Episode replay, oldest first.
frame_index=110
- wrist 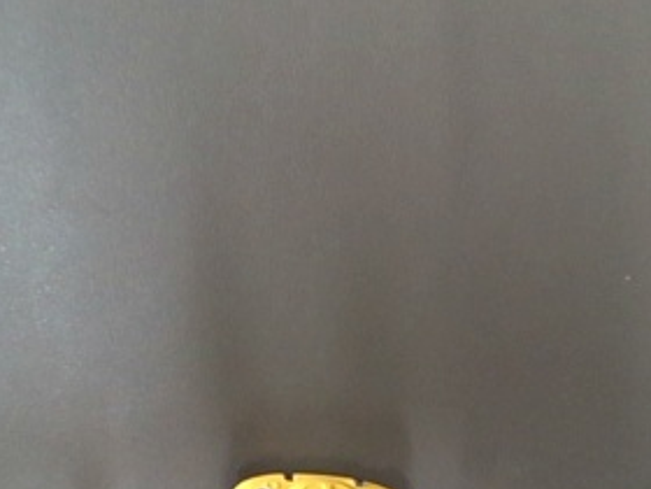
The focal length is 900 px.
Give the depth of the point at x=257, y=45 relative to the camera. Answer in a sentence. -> The depth is 21.8cm.
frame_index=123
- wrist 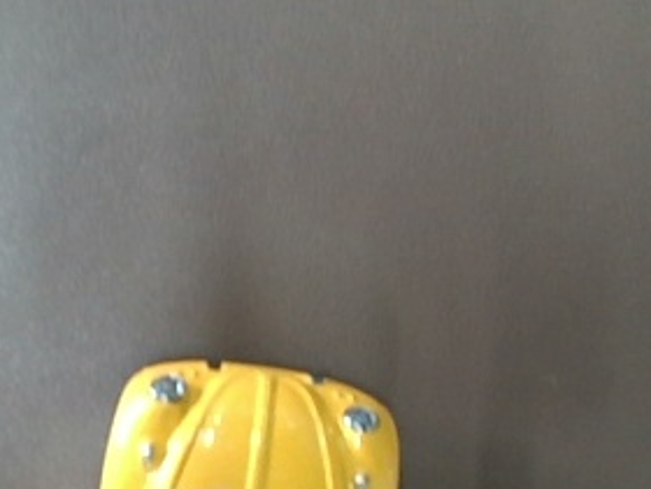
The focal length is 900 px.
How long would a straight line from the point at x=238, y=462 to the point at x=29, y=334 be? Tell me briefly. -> Around 4.7cm.
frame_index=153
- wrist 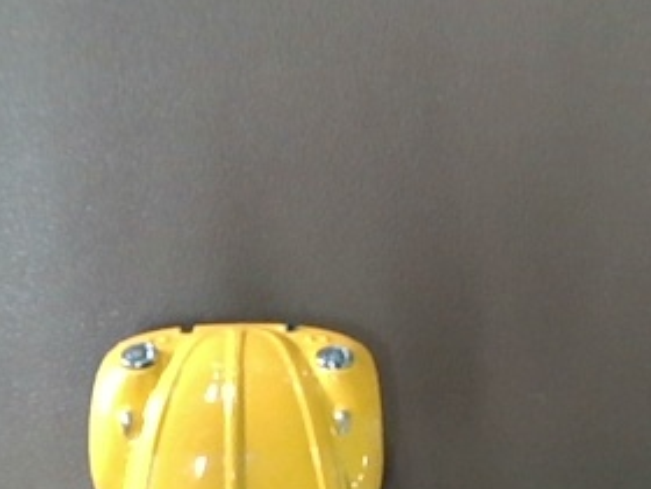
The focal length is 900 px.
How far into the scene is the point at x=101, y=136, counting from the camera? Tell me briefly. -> 16.4cm from the camera.
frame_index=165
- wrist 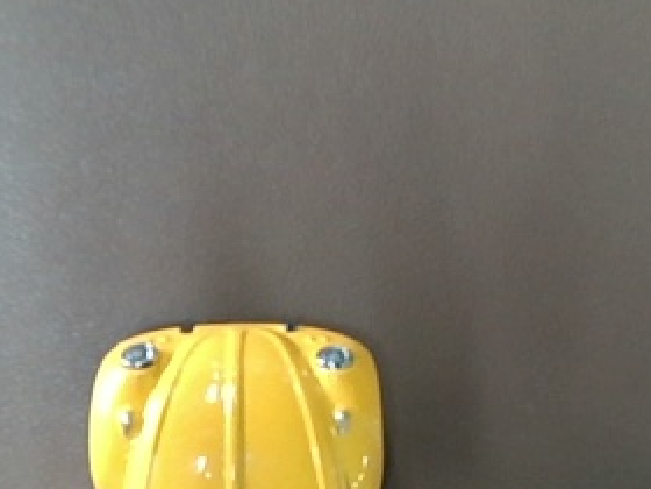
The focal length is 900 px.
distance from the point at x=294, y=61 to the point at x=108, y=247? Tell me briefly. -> About 4.6cm.
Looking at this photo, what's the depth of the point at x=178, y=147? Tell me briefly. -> Somewhere near 16.0cm.
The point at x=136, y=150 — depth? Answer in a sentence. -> That's 15.9cm.
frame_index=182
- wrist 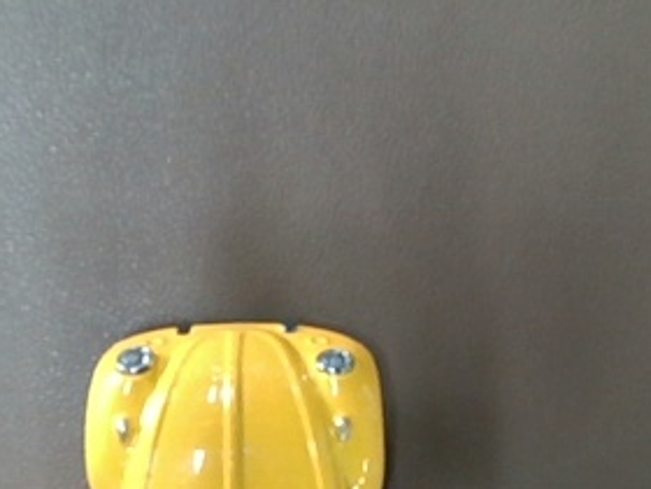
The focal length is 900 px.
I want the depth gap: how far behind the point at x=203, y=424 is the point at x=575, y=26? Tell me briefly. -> 2.3cm behind.
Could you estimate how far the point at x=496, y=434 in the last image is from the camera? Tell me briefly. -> Looks like 15.6cm.
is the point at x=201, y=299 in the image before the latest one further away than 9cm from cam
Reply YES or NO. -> YES
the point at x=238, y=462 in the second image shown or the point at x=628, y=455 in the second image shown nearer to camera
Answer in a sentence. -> The point at x=238, y=462 in the second image shown is closer.
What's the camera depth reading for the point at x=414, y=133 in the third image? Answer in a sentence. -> The point at x=414, y=133 in the third image sits about 16.9cm away.
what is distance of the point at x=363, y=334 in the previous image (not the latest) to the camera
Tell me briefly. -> Around 16.2cm.
